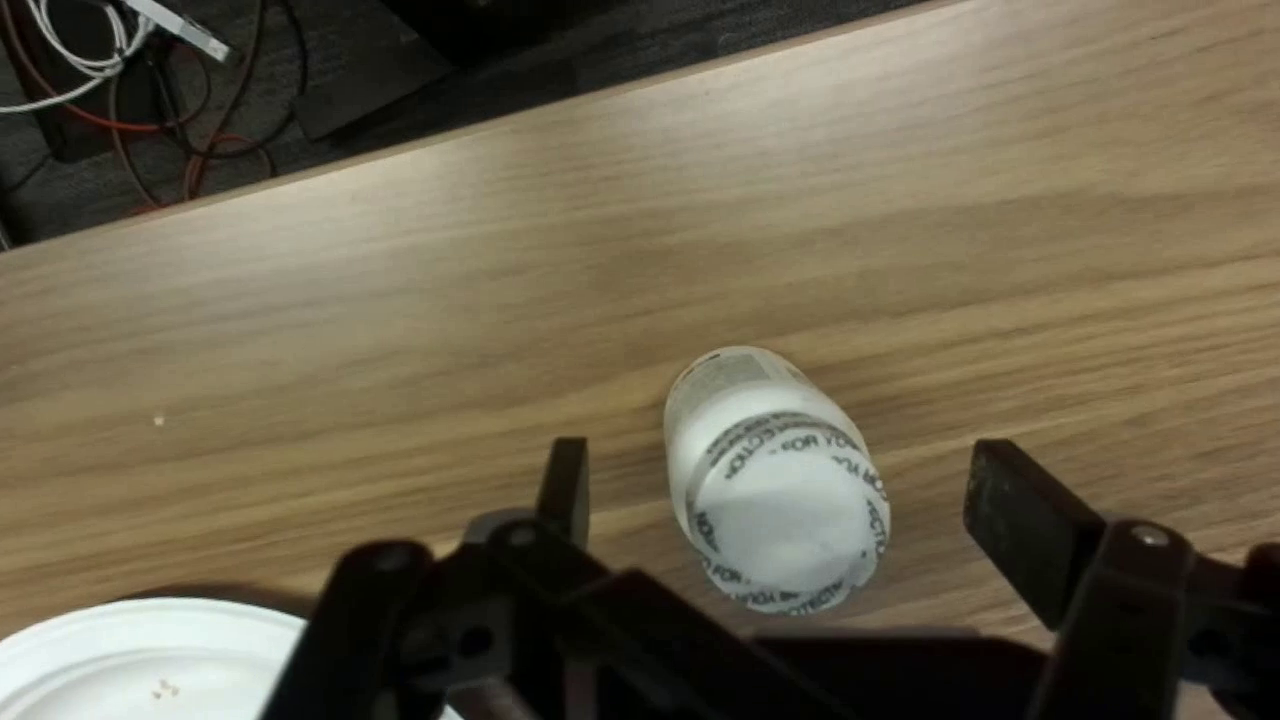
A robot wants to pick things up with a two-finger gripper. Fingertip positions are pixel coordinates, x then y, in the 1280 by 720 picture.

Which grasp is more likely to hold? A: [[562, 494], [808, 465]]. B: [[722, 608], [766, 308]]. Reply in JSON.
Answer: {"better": "B", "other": "finger_hits_object"}

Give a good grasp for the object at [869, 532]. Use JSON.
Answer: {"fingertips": [[636, 523], [888, 409]]}

